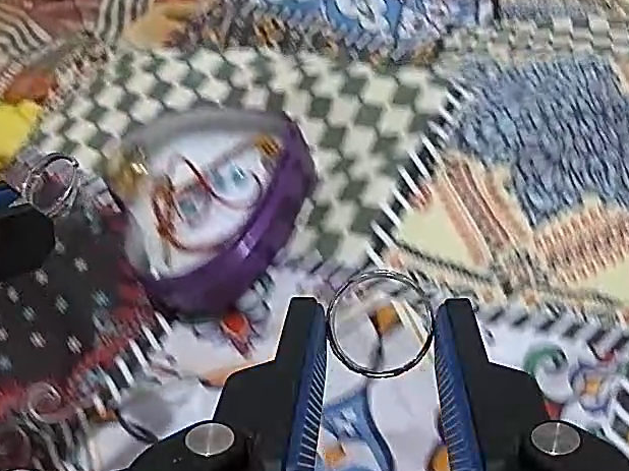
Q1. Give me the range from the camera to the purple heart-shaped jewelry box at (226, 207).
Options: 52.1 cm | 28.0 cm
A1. 28.0 cm

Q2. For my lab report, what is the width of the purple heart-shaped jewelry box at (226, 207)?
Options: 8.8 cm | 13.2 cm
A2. 8.8 cm

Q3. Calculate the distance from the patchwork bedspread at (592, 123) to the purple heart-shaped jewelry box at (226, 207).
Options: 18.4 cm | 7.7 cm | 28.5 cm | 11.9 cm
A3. 18.4 cm

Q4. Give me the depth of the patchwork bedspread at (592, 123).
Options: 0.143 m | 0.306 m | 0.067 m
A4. 0.306 m

